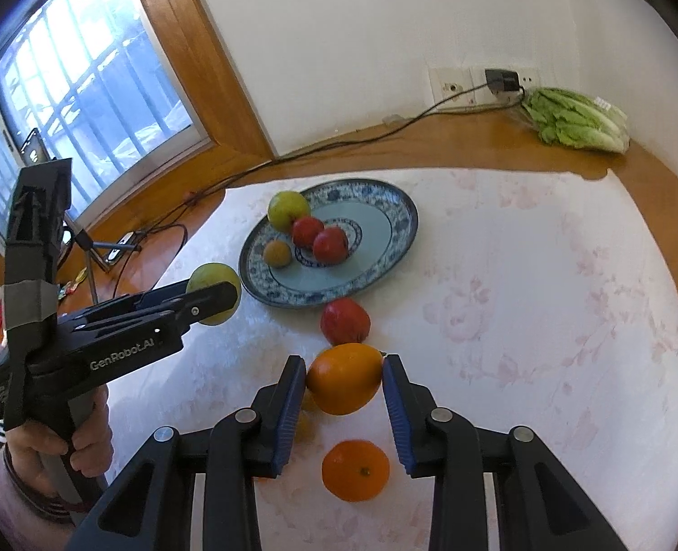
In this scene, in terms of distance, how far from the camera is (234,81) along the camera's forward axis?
38.0cm

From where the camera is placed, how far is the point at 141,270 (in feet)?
1.335

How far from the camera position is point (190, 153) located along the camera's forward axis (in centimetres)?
48.7

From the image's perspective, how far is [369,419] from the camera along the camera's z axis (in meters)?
0.154

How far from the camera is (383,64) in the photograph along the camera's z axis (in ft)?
1.297

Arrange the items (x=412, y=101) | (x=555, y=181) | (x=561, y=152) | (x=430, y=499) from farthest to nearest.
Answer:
(x=412, y=101), (x=561, y=152), (x=555, y=181), (x=430, y=499)

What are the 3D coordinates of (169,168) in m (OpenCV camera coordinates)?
(-0.365, -0.235, 0.490)

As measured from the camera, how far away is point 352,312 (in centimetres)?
17.8

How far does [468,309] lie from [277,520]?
7.60 inches

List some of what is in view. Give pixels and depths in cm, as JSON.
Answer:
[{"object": "orange", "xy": [345, 379], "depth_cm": 11.6}, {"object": "counter", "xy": [548, 327], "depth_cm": 14.9}]

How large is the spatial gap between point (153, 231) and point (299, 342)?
0.503m

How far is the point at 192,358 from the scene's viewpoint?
0.227 meters

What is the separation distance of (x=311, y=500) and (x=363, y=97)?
56.6 centimetres

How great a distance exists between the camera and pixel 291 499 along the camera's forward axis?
12.9 centimetres

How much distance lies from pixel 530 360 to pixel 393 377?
0.365 ft

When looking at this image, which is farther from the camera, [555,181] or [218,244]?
[218,244]

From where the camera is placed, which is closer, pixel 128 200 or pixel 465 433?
pixel 465 433

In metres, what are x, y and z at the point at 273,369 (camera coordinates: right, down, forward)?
(-0.049, 0.070, 0.196)
